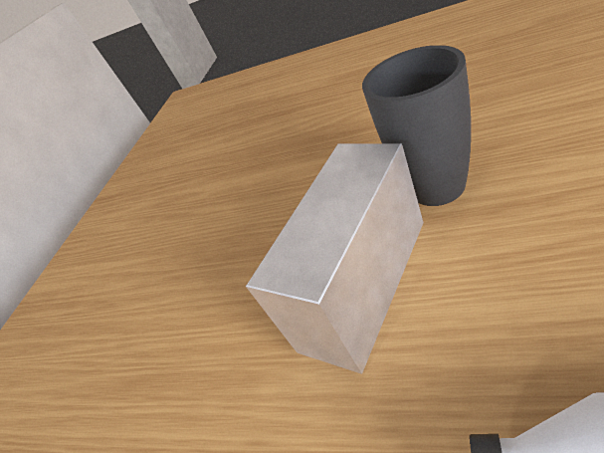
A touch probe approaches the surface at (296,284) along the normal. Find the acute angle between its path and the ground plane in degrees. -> 90°.
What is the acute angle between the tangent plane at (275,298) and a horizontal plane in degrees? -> 89°.
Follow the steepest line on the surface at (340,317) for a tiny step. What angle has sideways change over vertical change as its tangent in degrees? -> 0°.
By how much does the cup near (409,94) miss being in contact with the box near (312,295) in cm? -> 0.8 cm.
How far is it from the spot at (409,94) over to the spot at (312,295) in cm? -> 20.4 cm.
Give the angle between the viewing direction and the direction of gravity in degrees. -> 50°.
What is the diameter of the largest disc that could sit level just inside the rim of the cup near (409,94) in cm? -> 6.5 cm.
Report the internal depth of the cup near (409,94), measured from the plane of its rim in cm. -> 11.2 cm.
